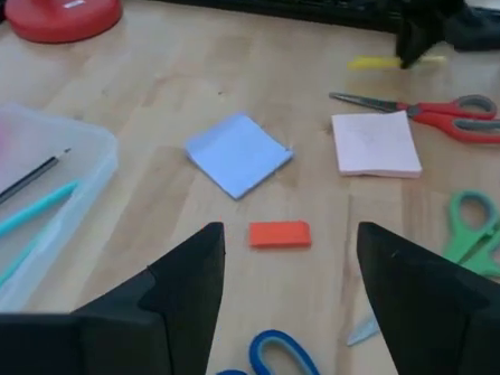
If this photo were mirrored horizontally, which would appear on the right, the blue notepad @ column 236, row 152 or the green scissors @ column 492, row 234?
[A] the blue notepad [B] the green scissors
A
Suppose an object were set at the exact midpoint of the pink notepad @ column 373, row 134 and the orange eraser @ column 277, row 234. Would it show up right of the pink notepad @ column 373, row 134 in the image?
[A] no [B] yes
A
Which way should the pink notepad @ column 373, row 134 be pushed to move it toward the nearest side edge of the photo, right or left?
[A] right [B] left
A
